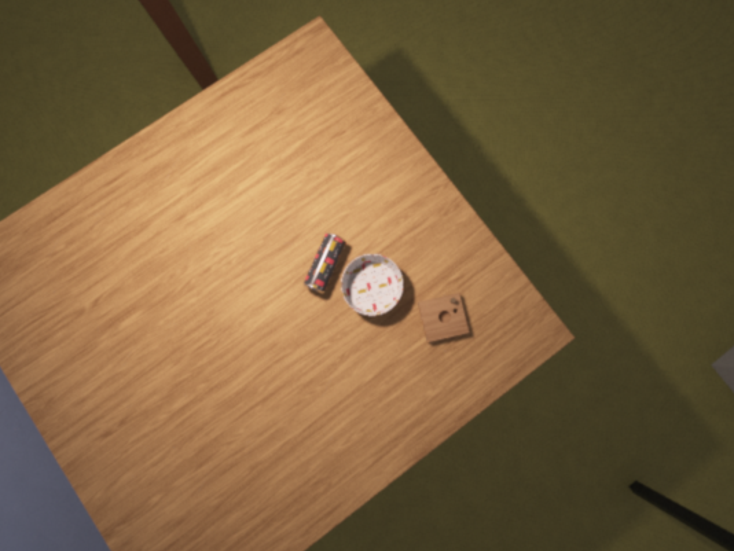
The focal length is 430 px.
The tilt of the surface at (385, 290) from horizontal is 0°.
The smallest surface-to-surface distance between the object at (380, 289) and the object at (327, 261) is 2.8 centimeters.
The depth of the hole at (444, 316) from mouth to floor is 1.6 centimeters.
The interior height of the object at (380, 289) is 4.7 centimeters.
